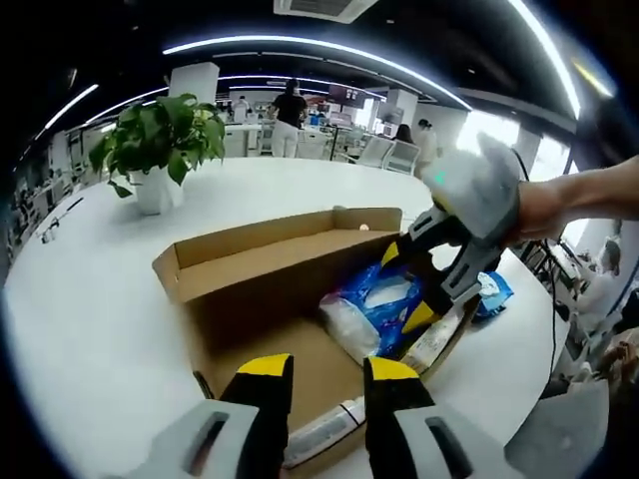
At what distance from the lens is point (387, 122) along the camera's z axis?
9.320ft

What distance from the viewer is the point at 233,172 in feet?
2.186

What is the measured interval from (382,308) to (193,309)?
0.185 m

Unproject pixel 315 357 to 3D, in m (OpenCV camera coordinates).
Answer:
(-0.016, 0.109, 0.214)

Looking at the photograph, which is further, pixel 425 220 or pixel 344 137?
pixel 344 137

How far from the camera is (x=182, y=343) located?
18.9 cm

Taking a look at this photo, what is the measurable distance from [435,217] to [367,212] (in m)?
0.154

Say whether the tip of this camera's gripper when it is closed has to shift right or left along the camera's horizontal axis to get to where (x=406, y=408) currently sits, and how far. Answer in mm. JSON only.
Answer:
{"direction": "right", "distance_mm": 31}

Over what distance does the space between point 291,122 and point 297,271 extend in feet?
8.612

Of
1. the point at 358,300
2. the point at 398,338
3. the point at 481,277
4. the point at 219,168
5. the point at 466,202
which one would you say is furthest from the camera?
the point at 219,168

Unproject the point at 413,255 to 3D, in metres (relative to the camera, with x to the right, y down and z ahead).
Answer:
(0.103, -0.003, 0.242)

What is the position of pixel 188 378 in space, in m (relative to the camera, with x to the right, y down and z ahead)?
(-0.150, 0.128, 0.159)

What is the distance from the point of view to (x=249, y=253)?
0.278 meters

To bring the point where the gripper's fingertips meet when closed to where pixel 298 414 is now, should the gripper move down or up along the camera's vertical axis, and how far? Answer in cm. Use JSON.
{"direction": "down", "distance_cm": 9.8}

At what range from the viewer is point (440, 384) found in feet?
0.659

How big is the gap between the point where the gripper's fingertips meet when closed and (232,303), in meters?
0.099

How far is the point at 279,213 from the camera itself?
18.17 inches

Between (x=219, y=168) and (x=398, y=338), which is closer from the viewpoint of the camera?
(x=398, y=338)

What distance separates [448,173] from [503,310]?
0.384 metres

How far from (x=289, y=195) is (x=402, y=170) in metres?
2.689

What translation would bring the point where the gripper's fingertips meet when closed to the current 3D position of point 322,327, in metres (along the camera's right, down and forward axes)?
(-0.005, 0.034, 0.123)

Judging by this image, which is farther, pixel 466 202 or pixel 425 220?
pixel 425 220

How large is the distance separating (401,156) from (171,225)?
2.898m

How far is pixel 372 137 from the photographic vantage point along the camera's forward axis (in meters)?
1.908

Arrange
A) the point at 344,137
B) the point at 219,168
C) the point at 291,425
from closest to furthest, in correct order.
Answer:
1. the point at 291,425
2. the point at 219,168
3. the point at 344,137

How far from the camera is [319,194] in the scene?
23.26 inches

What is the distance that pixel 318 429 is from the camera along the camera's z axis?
130mm
